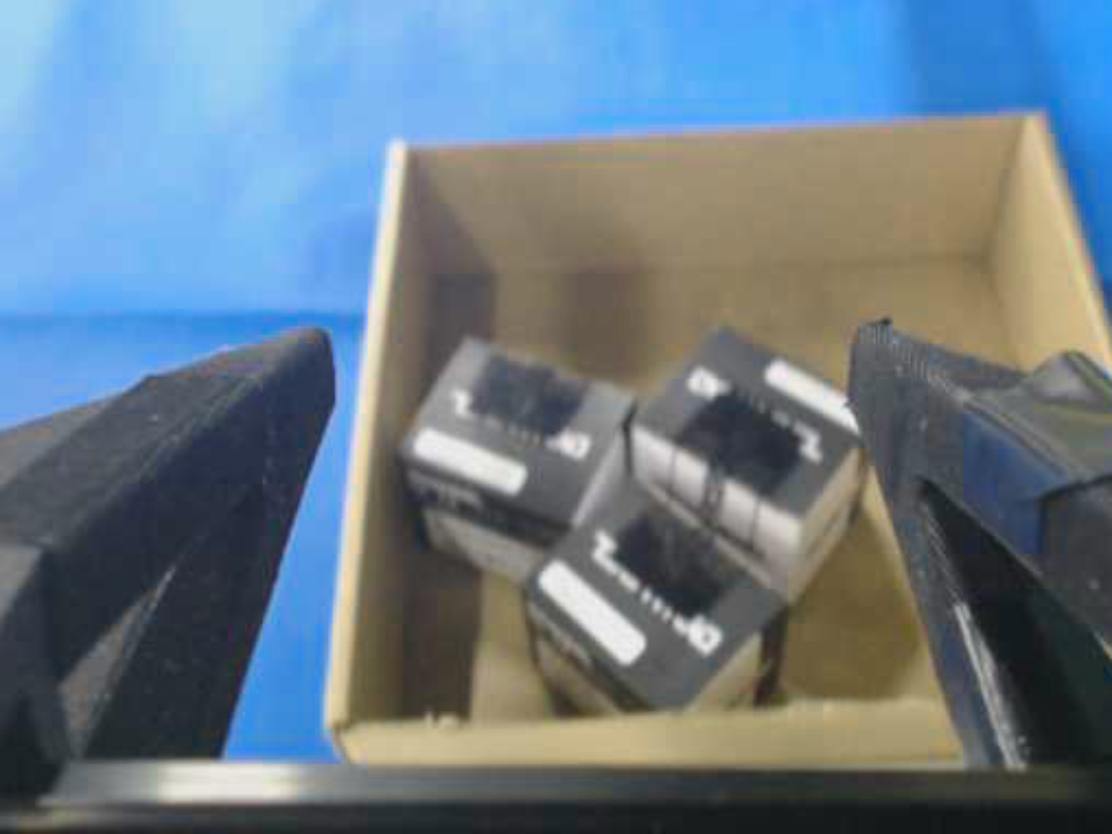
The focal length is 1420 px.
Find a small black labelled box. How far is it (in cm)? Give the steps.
Location: (513, 445)
Opposite edges: (475, 563), (548, 369)
Size in the image = sqrt((548 - 475)**2 + (563 - 369)**2) = 207 px
Real size ~ 6.7 cm
Distance = focal length * real size / size in the image = 1420 * 6.7 / 207 = 46.0 cm
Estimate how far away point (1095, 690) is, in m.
0.128
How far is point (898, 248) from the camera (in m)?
0.520
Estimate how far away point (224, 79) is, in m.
0.607
